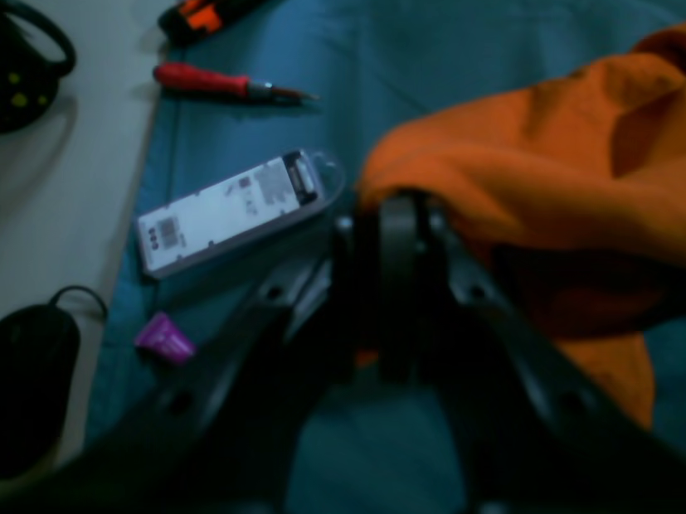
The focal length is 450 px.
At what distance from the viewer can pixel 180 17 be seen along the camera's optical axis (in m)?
0.378

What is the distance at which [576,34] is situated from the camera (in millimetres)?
306

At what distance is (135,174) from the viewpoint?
0.358 meters

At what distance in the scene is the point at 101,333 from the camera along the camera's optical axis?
31.8 centimetres

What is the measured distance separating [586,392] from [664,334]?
0.222 meters

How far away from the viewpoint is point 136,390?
29.0 centimetres

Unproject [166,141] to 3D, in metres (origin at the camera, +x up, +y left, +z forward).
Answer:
(0.088, 0.133, 0.359)

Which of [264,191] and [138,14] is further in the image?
[138,14]

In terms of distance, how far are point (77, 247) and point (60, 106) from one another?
13.8 centimetres

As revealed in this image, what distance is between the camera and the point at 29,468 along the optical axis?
29.1cm

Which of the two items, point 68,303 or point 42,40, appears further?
point 42,40

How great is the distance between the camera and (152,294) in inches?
12.47

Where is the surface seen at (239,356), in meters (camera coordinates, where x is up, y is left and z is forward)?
(-0.015, 0.016, 0.072)

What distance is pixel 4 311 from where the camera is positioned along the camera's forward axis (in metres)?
0.345

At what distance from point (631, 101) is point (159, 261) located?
0.971 ft

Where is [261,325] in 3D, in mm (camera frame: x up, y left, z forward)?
(-12, 13, 78)

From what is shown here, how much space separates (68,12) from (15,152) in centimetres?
15.1

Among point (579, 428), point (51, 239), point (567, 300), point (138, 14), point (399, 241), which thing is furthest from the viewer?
point (138, 14)

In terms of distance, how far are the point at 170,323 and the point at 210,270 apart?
42 millimetres

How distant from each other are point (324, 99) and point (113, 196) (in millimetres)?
174

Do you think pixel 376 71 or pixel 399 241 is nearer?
pixel 399 241

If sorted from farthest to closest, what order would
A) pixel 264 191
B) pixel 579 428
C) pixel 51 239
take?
pixel 51 239, pixel 264 191, pixel 579 428

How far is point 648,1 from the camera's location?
11.84 inches
